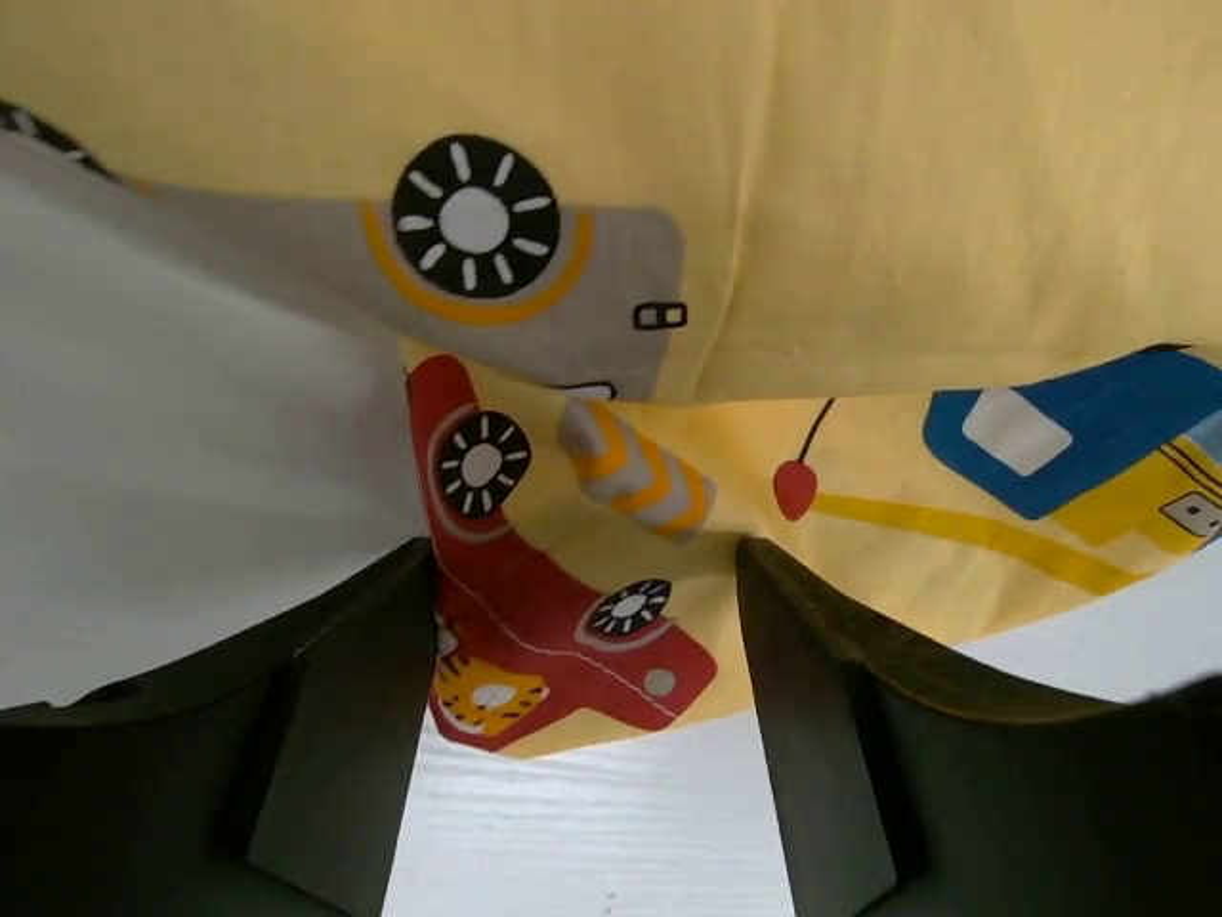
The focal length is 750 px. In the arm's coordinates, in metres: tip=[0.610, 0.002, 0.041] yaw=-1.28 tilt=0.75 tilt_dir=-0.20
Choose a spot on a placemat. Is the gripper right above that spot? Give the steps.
Placemat: at (573, 631)
Going straight down, the gripper lands at: (587, 550)
Gap right in the picture ≈ -0.006 m
Gap up in the picture ≈ -0.013 m
Picture right, in the arm's axes = (cos(yaw), sin(yaw)) = (cos(-1.28), sin(-1.28)) = (0.287, -0.958)
Picture up, in the arm's axes = (-sin(yaw), cos(yaw)) = (0.958, 0.287)
Move = gap right × picture right + gap up × picture up = -0.006 × (0.287, -0.958) + (-0.013) × (0.958, 0.287) = (-0.014, 0.002) m
Target = tip + move = (0.610, 0.002) + (-0.014, 0.002) = (0.596, 0.004) m
Length of the move = √((-0.014)² + 0.002²) = 0.014 m
Lined up (within 0.02 m)? 0.014 < 0.02, so yes
